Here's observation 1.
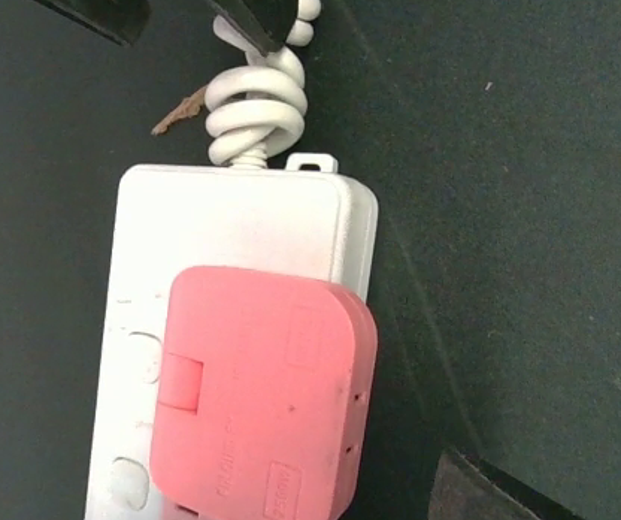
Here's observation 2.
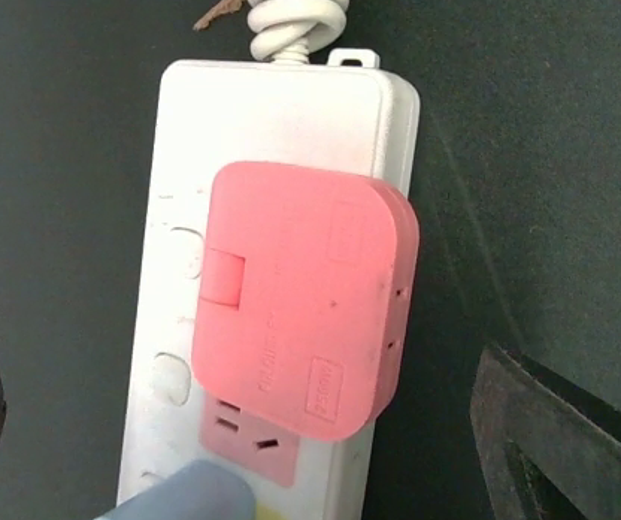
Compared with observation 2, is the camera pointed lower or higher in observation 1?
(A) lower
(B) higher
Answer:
B
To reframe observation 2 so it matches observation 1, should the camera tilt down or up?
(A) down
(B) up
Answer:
B
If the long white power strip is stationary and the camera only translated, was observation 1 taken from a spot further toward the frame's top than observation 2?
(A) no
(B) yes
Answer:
B
